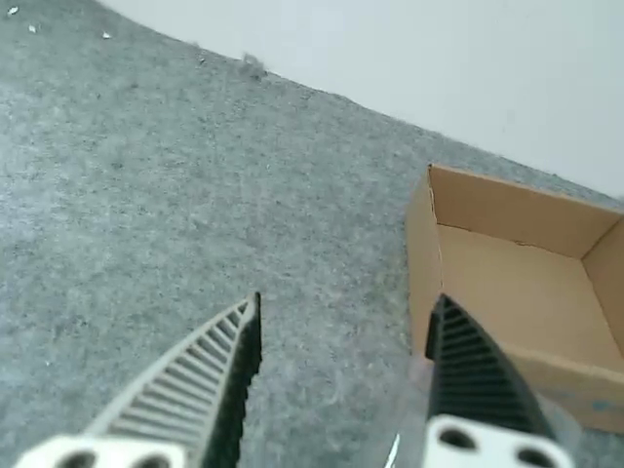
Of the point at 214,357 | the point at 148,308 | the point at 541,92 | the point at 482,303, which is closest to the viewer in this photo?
the point at 214,357

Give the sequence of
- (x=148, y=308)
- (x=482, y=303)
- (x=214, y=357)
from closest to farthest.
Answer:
1. (x=214, y=357)
2. (x=148, y=308)
3. (x=482, y=303)

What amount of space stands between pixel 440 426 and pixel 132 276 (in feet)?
0.706

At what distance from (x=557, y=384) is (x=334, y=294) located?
0.129 meters

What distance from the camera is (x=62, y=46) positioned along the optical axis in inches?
15.44

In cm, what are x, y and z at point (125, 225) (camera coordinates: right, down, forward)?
(-11.5, -0.7, 27.4)

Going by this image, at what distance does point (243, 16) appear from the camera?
0.475 meters

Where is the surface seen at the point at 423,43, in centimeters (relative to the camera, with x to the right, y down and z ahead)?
(11.0, -18.9, 43.0)

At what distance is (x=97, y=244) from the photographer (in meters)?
0.260

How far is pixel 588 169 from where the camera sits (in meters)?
0.450

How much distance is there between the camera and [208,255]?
27.1 cm

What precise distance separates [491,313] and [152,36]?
411 mm

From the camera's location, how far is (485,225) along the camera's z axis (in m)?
0.363

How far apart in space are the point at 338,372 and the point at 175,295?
0.100 meters

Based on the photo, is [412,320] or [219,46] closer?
[412,320]

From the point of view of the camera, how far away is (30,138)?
1.004 feet

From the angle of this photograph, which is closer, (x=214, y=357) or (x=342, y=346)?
(x=214, y=357)

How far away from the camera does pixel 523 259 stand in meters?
0.356

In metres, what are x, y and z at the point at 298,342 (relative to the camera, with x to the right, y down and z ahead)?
(-0.007, 0.059, 0.245)

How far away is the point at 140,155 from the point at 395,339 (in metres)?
0.218

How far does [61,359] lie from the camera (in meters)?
0.213

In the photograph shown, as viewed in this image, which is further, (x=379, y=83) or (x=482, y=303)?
(x=379, y=83)

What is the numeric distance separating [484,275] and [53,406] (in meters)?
0.285
